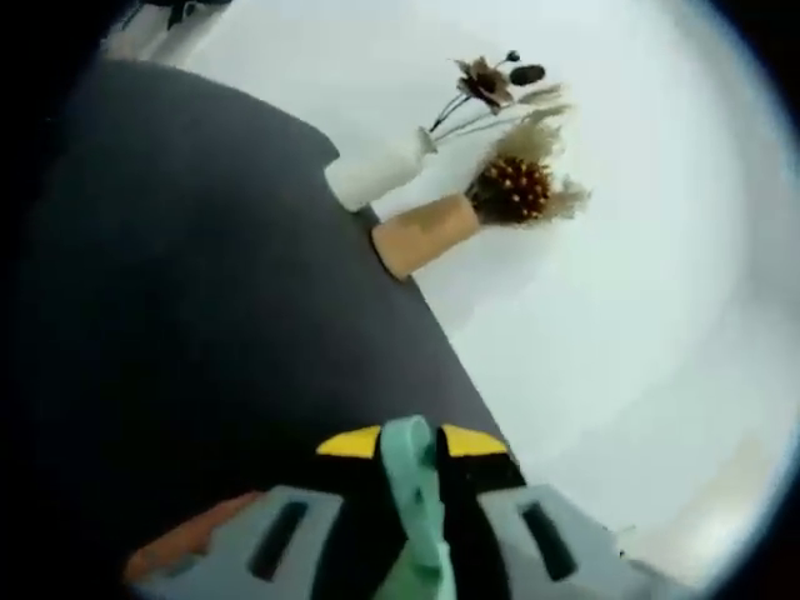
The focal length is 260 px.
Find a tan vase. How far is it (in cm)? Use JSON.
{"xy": [420, 234], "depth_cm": 33.5}
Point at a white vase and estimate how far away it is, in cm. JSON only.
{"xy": [359, 178], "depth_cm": 28.3}
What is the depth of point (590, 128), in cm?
37.2
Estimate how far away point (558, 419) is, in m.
0.710
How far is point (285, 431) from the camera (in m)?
0.087
